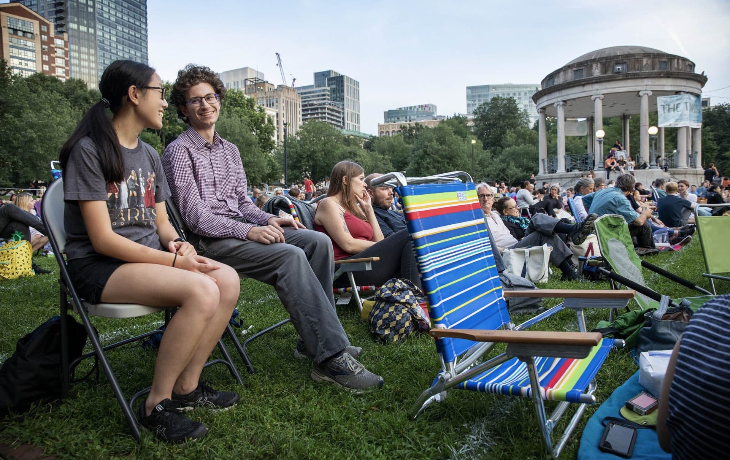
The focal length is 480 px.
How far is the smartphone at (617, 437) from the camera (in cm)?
221.7
